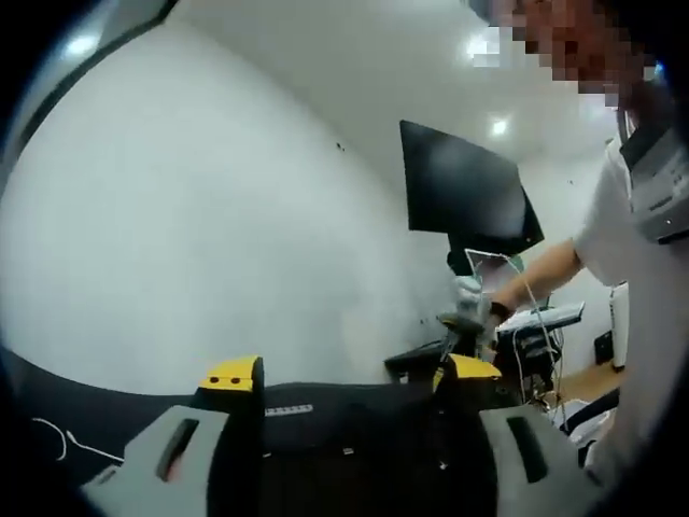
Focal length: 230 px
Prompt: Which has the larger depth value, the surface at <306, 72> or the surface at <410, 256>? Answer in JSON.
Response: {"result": "surface at <410, 256>"}

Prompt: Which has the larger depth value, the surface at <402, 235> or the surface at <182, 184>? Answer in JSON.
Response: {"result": "surface at <402, 235>"}

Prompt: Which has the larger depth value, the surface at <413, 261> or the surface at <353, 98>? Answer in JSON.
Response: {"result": "surface at <413, 261>"}

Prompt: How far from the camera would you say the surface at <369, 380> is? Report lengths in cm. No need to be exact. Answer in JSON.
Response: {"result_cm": 109}

